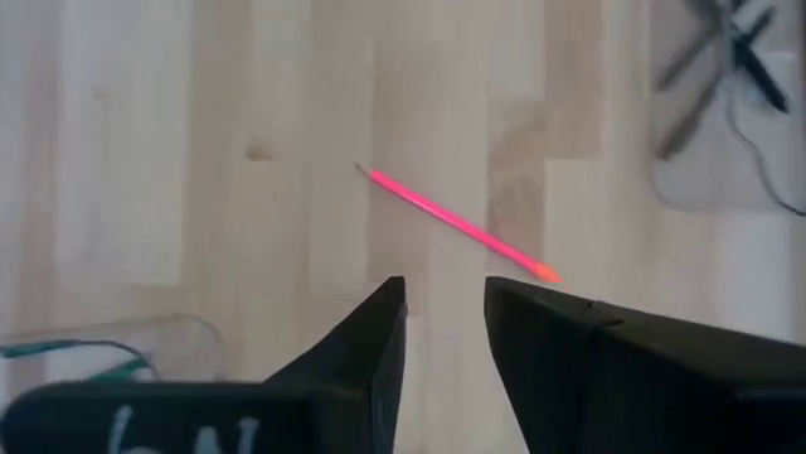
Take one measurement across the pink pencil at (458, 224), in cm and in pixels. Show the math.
Real size ≈ 18.9 cm
Edge pixels: (356, 167), (561, 282)
Size in the image = √((561 − 356)² + (282 − 167)²) = 235 px
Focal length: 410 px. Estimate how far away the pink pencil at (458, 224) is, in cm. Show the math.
Distance = focal length × real size / size in the image = 410 × 18.9 / 235 = 33.0 cm
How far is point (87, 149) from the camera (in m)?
0.310
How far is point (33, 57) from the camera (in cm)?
30.8
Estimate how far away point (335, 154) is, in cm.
32.3
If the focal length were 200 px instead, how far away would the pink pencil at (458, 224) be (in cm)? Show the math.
Distance = focal length × real size / size in the image = 200 × 18.9 / 235 = 16.1 cm
